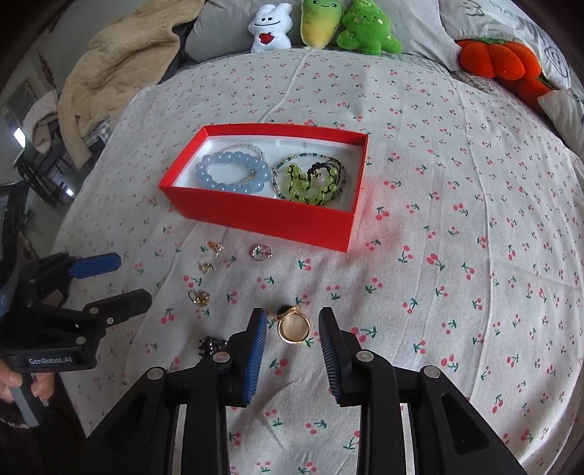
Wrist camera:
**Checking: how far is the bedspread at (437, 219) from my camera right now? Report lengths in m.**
0.185 m

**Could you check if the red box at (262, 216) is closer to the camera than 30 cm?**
yes

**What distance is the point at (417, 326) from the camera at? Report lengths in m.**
0.147 m

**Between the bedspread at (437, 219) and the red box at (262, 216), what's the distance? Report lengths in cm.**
16.5 cm

